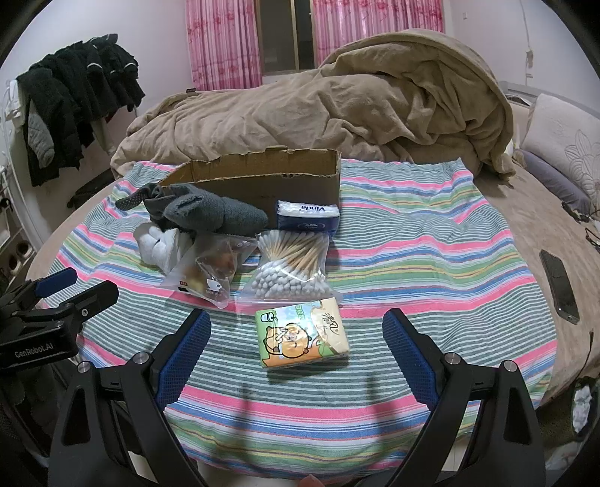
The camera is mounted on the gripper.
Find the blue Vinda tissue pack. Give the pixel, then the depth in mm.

<308, 221>, 203 millimetres

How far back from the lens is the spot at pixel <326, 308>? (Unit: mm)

Depth: 169 millimetres.

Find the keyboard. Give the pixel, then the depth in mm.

No keyboard in view, so I can't say.

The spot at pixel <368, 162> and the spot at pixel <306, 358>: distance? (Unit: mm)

Roughly 388 millimetres.

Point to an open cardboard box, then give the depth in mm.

<270, 180>, 236 millimetres

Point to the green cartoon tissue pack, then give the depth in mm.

<300, 333>, 155 millimetres

